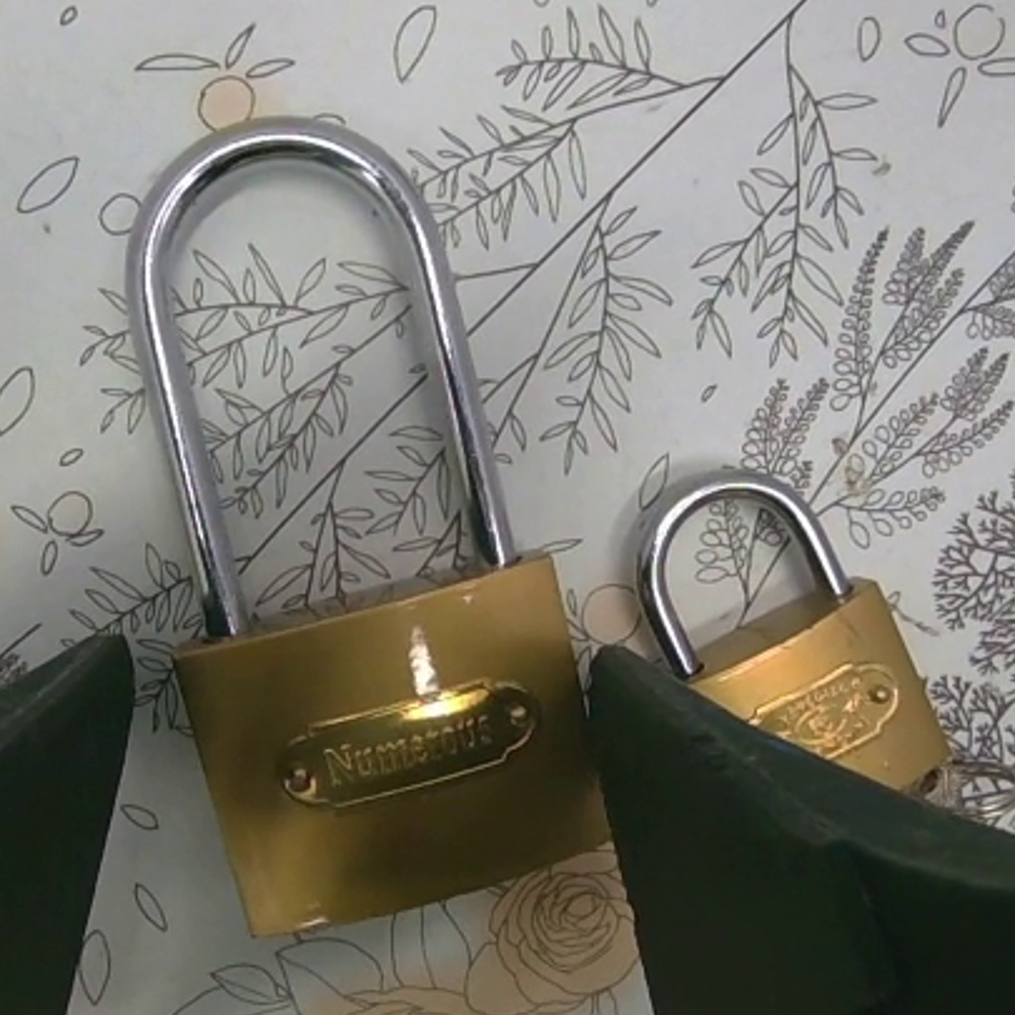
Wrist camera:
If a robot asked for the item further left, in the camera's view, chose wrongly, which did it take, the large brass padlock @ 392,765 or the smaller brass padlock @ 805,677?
The smaller brass padlock
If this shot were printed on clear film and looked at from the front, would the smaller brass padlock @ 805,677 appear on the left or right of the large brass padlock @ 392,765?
Right
